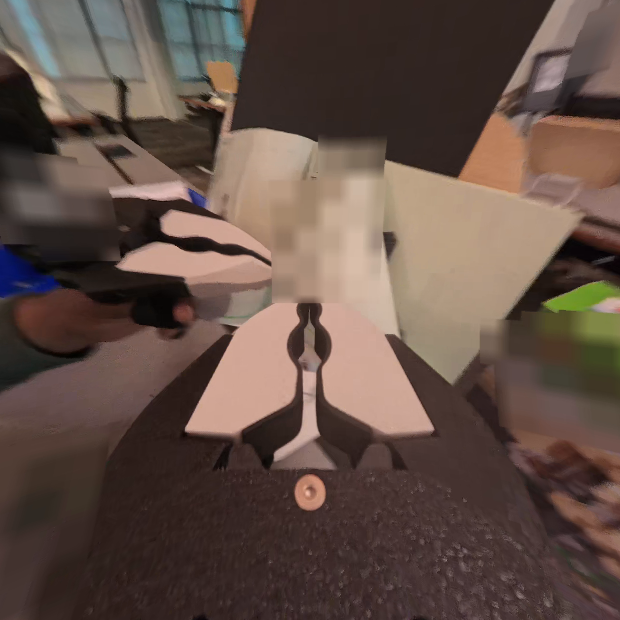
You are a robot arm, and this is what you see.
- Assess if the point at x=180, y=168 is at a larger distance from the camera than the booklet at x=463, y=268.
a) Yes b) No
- a) Yes
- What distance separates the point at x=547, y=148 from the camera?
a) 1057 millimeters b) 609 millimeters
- a) 1057 millimeters
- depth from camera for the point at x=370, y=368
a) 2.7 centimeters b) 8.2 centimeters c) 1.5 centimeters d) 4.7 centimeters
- b) 8.2 centimeters
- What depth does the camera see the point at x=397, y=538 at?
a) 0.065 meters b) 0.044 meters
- b) 0.044 meters
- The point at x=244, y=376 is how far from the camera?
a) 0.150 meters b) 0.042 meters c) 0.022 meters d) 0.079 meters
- d) 0.079 meters
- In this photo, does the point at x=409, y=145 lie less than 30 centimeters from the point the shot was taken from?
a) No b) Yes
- b) Yes
